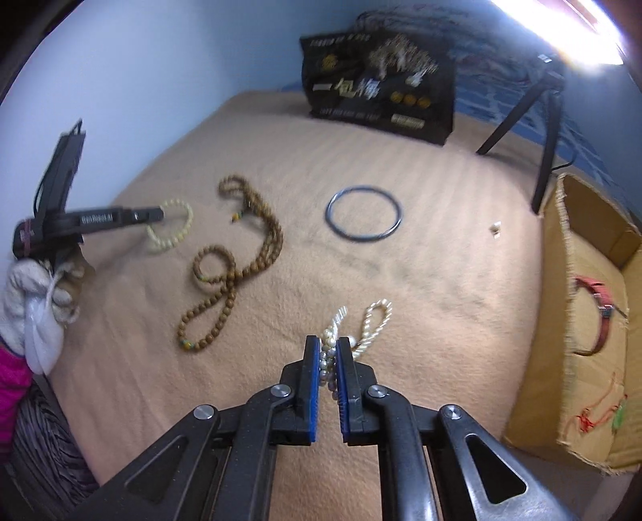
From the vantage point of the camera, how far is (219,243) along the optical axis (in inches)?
9.17

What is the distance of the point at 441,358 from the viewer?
14.7 cm

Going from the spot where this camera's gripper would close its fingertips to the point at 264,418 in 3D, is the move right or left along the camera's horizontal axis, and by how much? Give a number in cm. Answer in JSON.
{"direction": "left", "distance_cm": 1.8}

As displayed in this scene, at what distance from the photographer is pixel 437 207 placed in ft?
0.71

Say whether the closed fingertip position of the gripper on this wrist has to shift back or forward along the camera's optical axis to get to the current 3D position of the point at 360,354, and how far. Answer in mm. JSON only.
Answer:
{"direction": "forward", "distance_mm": 28}

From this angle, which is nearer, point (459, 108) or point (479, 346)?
point (479, 346)

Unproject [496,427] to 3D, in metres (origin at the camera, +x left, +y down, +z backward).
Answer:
(-0.116, 0.100, -0.112)

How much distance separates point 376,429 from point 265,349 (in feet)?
0.40

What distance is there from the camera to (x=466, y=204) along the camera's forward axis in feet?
0.71

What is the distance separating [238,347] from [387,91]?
36.4 centimetres

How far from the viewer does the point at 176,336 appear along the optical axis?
0.18 metres

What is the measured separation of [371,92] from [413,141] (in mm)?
99

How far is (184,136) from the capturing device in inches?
17.19

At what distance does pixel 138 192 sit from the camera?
34.1 centimetres

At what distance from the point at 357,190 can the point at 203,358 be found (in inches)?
8.40

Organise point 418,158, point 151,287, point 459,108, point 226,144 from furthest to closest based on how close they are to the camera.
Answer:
1. point 459,108
2. point 226,144
3. point 418,158
4. point 151,287

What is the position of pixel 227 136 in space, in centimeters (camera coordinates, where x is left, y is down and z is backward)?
(17.7, -26.3, -37.7)

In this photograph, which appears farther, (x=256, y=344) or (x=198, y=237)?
(x=198, y=237)

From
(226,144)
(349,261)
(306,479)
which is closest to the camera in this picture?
(306,479)

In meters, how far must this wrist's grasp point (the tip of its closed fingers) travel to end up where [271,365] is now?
0.06

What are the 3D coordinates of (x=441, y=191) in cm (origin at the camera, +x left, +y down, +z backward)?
(-12.6, -9.3, -22.9)

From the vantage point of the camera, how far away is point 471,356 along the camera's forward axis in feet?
0.47

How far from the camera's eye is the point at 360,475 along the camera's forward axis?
0.12 metres

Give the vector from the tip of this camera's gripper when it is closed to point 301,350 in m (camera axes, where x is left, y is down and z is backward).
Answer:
(0.016, 0.013, -0.037)

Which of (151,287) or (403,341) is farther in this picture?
(151,287)

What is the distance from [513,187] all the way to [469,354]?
23.0cm

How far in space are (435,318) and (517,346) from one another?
7.3cm
